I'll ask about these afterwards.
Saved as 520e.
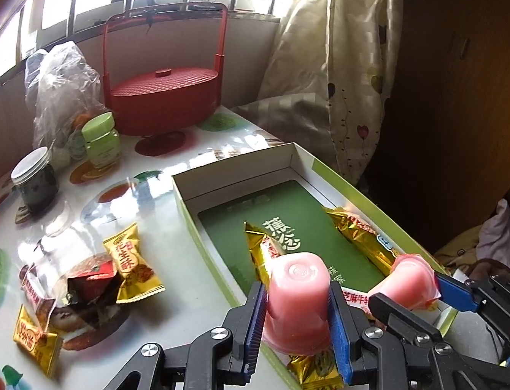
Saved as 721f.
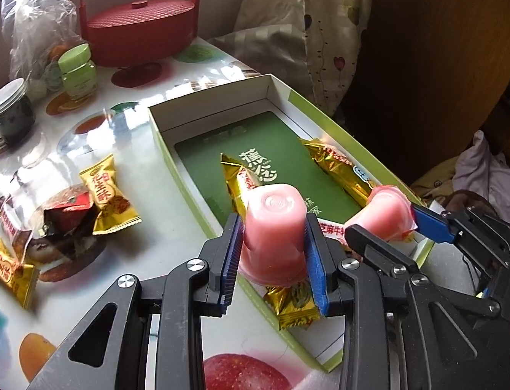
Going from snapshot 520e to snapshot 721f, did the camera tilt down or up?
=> Down.
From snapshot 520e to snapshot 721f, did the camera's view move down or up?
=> Down.
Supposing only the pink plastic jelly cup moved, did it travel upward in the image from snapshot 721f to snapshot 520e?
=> No.
